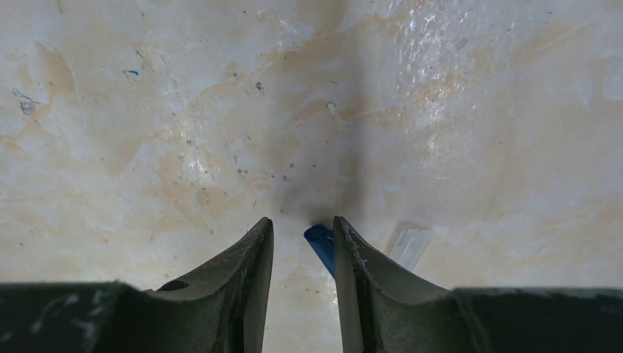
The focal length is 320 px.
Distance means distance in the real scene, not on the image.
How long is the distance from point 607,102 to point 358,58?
9.4cm

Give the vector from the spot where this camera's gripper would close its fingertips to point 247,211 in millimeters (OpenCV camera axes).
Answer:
(-29, -4, 11)

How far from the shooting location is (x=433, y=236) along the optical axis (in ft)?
0.511

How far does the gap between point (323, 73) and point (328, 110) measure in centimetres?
1.5

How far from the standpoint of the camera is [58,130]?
0.486ft

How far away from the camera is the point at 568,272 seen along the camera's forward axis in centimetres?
15.8

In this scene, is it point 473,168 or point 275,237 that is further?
point 275,237

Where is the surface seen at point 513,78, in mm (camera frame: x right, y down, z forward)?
(75, -37, 116)

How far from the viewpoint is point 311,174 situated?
14.6cm

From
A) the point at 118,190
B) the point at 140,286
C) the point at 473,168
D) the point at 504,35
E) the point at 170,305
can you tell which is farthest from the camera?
the point at 140,286

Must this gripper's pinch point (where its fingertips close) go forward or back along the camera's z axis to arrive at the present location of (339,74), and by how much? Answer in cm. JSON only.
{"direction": "back", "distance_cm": 2.7}

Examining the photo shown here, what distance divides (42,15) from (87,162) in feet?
0.213

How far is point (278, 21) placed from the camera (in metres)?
0.115

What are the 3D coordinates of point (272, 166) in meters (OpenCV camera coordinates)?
(-0.018, -0.006, 0.146)

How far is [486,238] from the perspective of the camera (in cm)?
15.3

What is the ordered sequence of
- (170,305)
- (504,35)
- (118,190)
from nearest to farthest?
1. (170,305)
2. (504,35)
3. (118,190)

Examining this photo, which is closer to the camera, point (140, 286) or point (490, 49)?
point (490, 49)

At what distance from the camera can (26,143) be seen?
15.4 cm

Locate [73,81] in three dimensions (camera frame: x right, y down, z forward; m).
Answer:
(-0.103, -0.042, 0.135)

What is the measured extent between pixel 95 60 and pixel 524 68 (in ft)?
0.551

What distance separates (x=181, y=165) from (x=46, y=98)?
6.5cm

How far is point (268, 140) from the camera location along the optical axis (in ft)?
0.457

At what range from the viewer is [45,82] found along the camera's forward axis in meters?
0.137

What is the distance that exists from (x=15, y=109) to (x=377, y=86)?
0.164m

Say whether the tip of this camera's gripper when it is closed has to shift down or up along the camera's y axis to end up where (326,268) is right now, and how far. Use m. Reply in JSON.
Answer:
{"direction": "down", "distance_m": 0.026}

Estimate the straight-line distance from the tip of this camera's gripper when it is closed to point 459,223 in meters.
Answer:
0.074

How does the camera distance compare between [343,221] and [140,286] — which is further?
[140,286]
